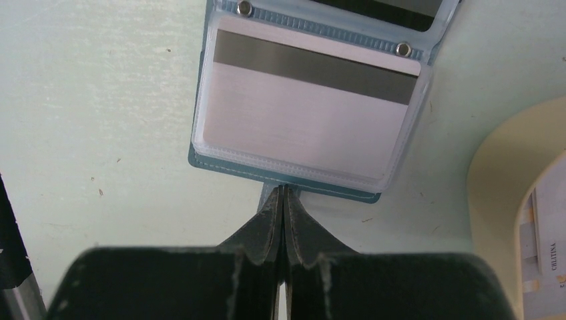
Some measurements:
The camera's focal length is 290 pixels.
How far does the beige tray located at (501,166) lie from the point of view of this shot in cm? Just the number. 12.3
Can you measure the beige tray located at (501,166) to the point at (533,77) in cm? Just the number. 4.9
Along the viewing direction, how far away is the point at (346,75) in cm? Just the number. 12.0
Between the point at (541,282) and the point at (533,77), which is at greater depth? point at (541,282)
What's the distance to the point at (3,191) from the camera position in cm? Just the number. 16.5
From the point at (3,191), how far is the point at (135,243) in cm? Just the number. 7.9
